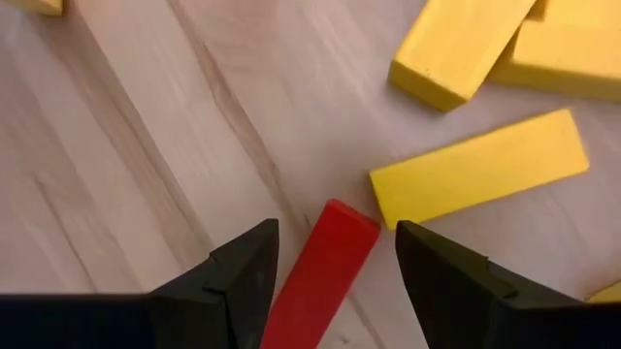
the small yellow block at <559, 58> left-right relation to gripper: right
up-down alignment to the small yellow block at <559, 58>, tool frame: 6 cm up
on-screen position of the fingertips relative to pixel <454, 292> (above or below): above
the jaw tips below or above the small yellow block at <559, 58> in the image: below
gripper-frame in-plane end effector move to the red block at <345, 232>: 0 cm right and 1 cm down
